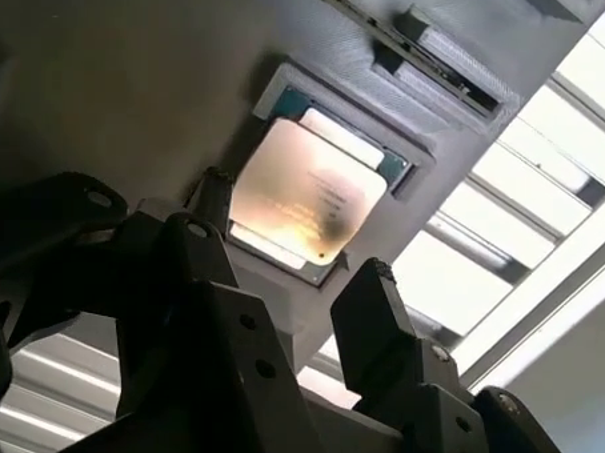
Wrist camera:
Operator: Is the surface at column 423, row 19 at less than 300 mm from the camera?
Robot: yes
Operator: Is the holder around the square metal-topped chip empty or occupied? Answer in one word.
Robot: Occupied
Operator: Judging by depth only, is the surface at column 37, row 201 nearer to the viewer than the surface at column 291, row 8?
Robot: yes
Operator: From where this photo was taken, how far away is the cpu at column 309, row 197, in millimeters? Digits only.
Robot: 167
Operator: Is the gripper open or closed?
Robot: The gripper is open, with a gap between its black fingers.
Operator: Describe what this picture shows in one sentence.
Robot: Black gripper fingers are in front of a shiny metal-topped computer chip with a green edge, set in a grey holder, with bright white slatted panels nearby.
